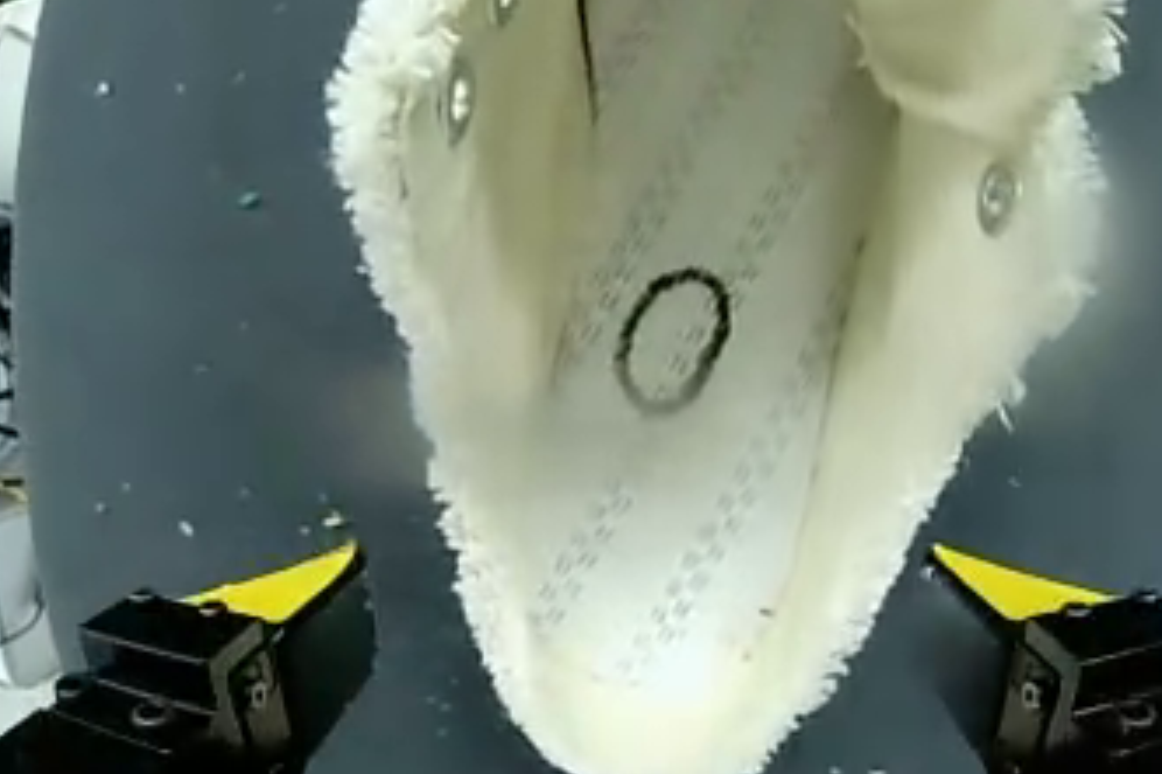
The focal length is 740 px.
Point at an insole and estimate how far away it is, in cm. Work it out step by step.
Pixel: (736, 103)
Edge pixels: (578, 261), (849, 293)
Apparent size = √((849 − 578)² + (293 − 261)²) = 273 px
Physical size ≈ 6.1 cm
Depth = focal length × physical size ÷ apparent size = 740 × 6.1 ÷ 273 = 16.5 cm
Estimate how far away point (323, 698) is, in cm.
9.0
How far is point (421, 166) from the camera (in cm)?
7.5
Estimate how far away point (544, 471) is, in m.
0.157
